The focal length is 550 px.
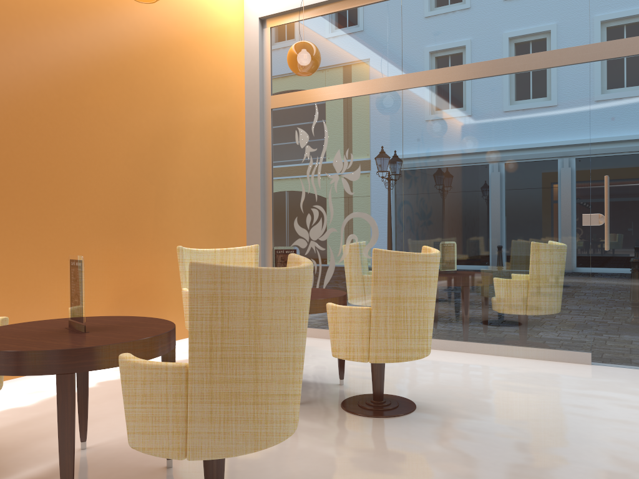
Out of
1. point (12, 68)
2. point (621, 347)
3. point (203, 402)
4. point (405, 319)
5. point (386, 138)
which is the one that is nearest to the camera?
point (203, 402)

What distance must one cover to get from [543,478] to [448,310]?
2.74 meters

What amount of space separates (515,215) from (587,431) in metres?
2.23

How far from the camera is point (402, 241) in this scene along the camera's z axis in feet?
17.7

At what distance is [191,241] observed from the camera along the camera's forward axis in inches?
215

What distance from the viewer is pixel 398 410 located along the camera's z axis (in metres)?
3.40

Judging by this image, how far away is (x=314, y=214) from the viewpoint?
588cm

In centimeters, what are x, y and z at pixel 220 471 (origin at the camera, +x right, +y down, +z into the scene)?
(-38, 90, 214)

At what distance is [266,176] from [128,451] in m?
3.82

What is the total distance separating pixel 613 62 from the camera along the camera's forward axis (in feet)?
14.7

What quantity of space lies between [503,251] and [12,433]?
394 cm

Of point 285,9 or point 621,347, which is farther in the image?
point 285,9

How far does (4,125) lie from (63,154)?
0.48m

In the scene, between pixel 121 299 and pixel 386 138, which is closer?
pixel 121 299

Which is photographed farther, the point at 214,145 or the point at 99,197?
the point at 214,145

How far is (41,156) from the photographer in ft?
13.4

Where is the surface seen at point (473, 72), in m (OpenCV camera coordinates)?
(1.39, -1.51, 5.02)

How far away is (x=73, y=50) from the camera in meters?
4.32

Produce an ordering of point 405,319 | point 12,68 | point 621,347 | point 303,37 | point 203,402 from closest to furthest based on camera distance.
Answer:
point 203,402 → point 405,319 → point 12,68 → point 621,347 → point 303,37

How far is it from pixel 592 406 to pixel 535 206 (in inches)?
73.7

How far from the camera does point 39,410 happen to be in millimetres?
3499

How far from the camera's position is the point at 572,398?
144 inches

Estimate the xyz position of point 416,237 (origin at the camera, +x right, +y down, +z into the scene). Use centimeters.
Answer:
(93, -2, 532)
